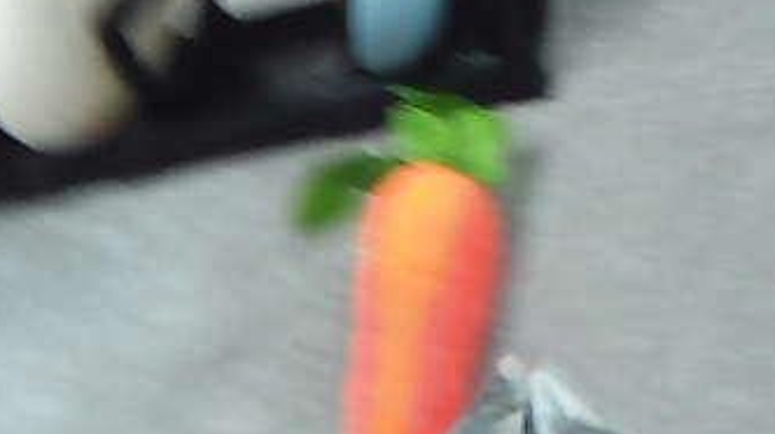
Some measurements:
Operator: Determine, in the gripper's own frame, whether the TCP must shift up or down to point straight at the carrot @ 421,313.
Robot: Down
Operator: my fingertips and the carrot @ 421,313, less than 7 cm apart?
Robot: No
